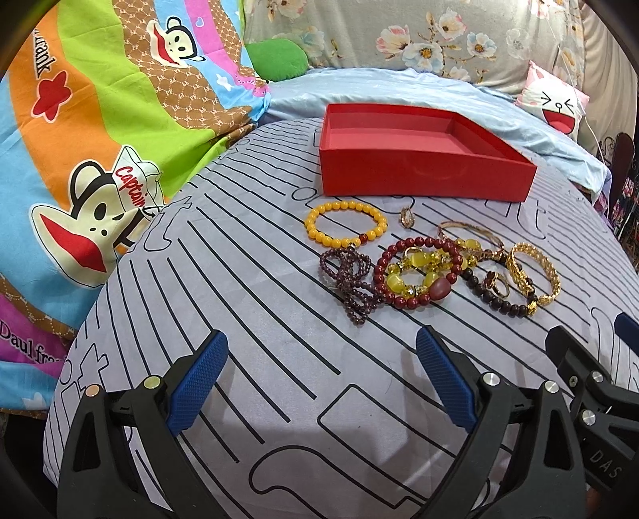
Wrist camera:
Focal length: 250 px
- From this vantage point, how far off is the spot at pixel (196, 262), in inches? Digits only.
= 7.4
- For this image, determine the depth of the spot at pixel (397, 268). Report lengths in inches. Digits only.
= 6.4
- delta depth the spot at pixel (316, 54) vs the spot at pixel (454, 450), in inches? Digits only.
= 34.3
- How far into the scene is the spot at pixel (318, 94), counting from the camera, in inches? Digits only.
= 19.7
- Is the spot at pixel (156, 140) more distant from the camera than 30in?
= no
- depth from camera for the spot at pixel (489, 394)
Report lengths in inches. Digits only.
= 2.2
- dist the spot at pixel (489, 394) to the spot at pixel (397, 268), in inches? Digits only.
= 4.4
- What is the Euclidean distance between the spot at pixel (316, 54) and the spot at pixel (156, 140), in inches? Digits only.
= 44.3
